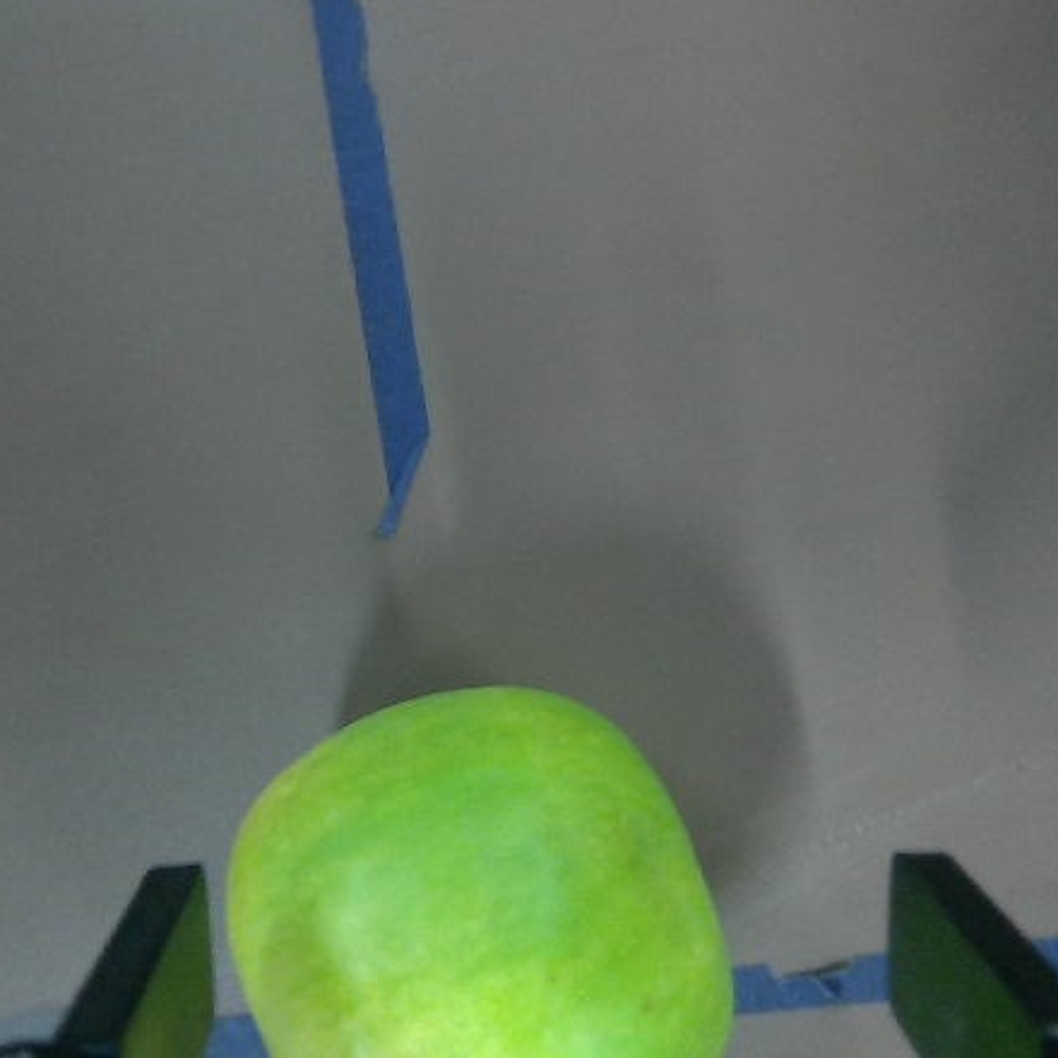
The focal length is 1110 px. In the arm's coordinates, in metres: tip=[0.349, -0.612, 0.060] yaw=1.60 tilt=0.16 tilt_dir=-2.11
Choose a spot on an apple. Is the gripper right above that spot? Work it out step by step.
Apple: pixel (467, 878)
Where the gripper would land: (550, 855)
Gap right in the picture ≈ -0.013 m
Gap up in the picture ≈ -0.003 m
Picture right, in the arm's axes = (cos(yaw), sin(yaw)) = (cos(1.60), sin(1.60)) = (-0.029, 1.000)
Picture up, in the arm's axes = (-sin(yaw), cos(yaw)) = (-1.000, -0.029)
Move = gap right · picture right + gap up · picture up = -0.013 · (-0.029, 1.000) + (-0.003) · (-1.000, -0.029) = (0.003, -0.013) m
Target = tip + move = (0.349, -0.612) + (0.003, -0.013) = (0.352, -0.625) m
Length of the move = √(0.003² + (-0.013)²) = 0.013 m
Lined up (within 0.02 m)? 0.013 < 0.02, so yes
